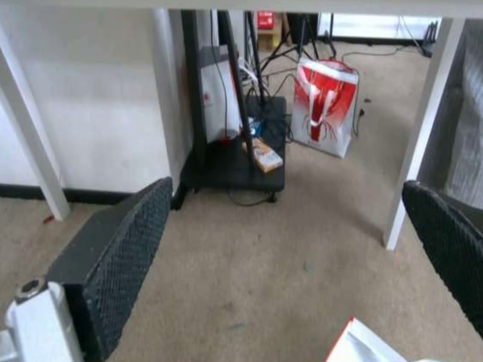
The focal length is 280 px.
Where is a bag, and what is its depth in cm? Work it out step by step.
Location: (325, 88)
Opposite edges: (294, 104), (354, 111)
Apparent size = sqrt((354 - 294)**2 + (111 - 104)**2) = 60 px
Real size ~ 28.7 cm
Depth = focal length * real size / apparent size = 280 * 28.7 / 60 = 133.9 cm
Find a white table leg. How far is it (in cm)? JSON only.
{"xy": [450, 26], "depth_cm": 66.0}
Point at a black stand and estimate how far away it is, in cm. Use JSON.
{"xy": [220, 165], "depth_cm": 116.7}
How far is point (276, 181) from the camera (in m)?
1.10
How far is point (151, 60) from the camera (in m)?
0.85
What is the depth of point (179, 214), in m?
1.07
